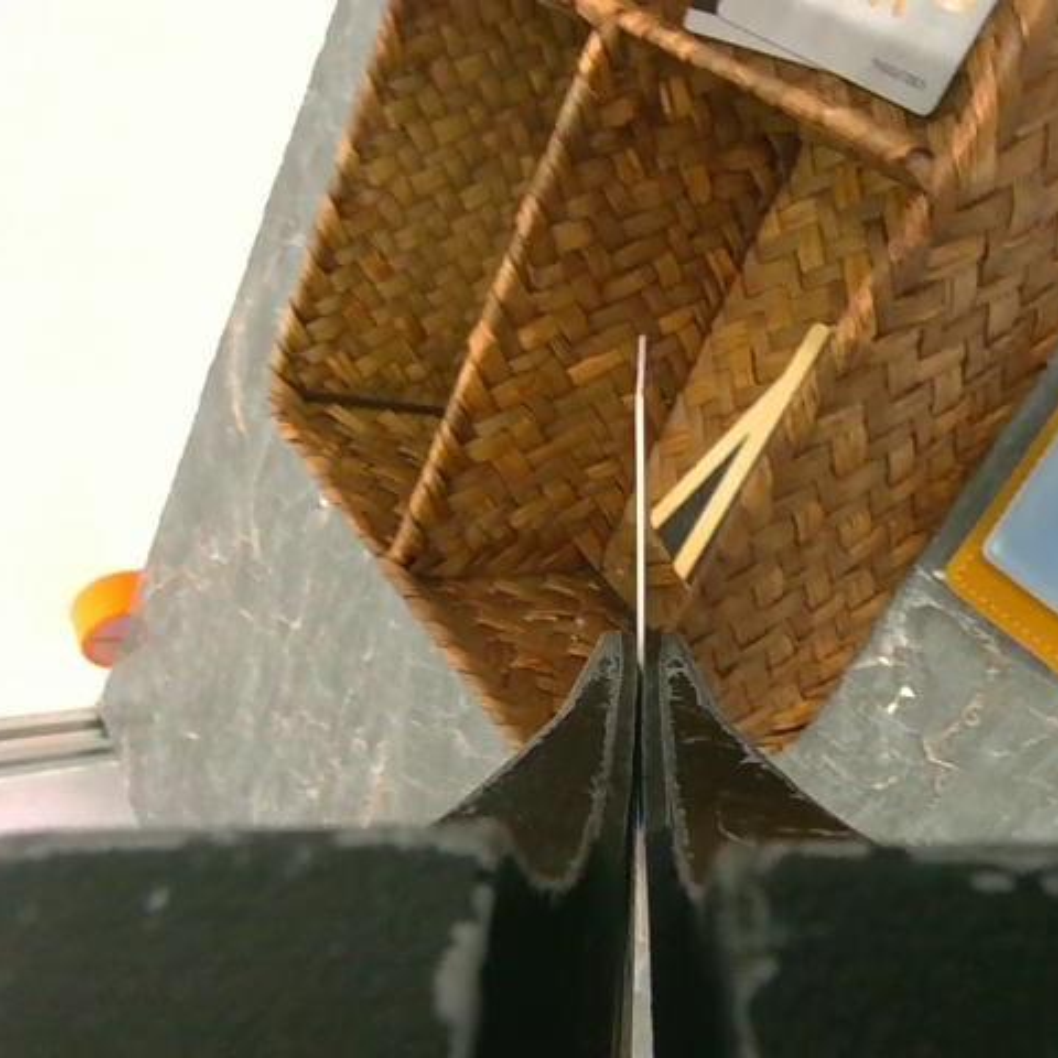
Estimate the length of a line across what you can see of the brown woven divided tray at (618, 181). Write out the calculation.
Actual size ≈ 15.9 cm
Edges: (774, 60), (774, 746)
Size in pixels = 746 - 60 = 686 px
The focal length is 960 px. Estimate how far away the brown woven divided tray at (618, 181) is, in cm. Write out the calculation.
Distance = focal length · actual size / size in pixels = 960 · 15.9 / 686 = 22.3 cm
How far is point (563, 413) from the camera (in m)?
0.26
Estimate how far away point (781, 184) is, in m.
0.26
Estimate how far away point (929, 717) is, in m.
0.24
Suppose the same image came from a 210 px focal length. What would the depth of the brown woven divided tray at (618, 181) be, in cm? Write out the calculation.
Distance = focal length · actual size / size in pixels = 210 · 15.9 / 686 = 4.9 cm
